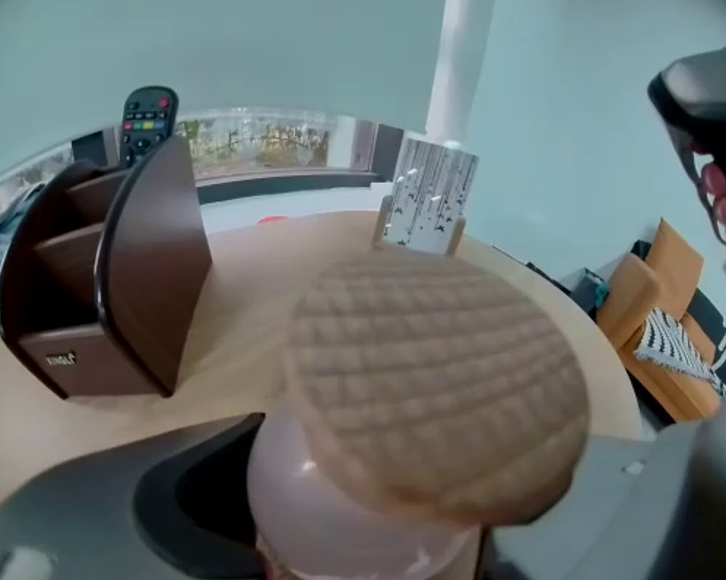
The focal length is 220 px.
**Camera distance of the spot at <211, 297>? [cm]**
16.9

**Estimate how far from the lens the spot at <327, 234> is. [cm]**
29.3

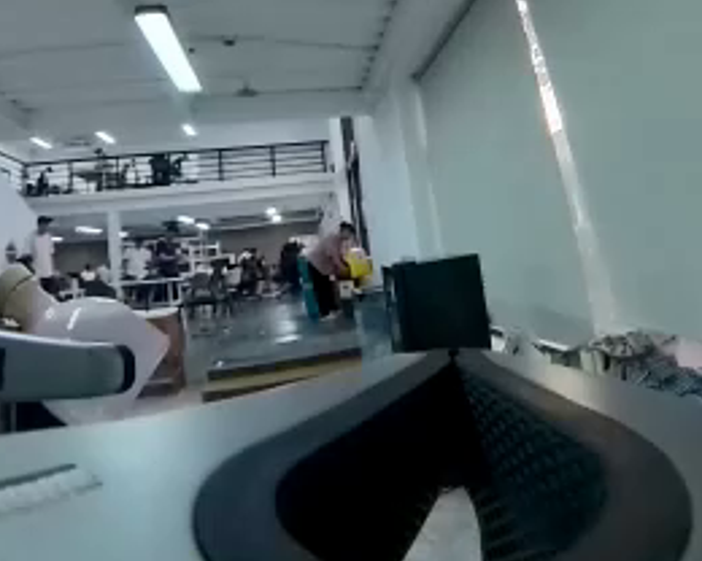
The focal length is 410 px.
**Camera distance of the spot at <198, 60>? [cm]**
332.7

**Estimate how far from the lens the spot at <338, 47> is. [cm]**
328.7

